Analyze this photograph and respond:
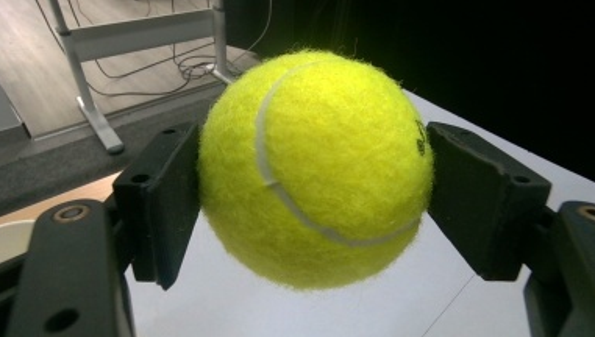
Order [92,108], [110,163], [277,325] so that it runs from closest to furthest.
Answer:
[277,325] → [110,163] → [92,108]

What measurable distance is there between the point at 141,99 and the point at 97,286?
2.002 meters

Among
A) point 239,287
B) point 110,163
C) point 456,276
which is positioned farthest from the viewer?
point 110,163

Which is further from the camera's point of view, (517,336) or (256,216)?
(517,336)

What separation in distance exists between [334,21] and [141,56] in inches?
53.90

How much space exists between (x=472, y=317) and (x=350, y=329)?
0.124 m

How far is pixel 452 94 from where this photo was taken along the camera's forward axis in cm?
128.8

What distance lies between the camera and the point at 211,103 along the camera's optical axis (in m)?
1.873

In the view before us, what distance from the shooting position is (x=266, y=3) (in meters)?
1.845

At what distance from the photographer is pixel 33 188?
125.3 cm

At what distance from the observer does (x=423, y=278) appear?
357 millimetres

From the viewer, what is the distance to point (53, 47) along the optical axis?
220.5 cm

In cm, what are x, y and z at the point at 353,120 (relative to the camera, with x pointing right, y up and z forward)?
(1.1, 0.9, 6.8)

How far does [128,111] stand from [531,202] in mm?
1912

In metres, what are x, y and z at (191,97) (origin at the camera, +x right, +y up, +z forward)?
(-0.599, 0.400, 1.902)

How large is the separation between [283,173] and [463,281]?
363mm

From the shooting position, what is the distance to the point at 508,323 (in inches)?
12.91

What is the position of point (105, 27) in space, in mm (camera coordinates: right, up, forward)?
(-864, 636, 1506)

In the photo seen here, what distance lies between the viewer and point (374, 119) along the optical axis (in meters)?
0.070

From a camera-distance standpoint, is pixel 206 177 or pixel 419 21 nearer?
pixel 206 177

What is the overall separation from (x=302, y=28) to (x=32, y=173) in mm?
1390

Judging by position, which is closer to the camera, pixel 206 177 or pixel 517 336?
pixel 206 177

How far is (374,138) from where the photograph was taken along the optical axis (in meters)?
0.068
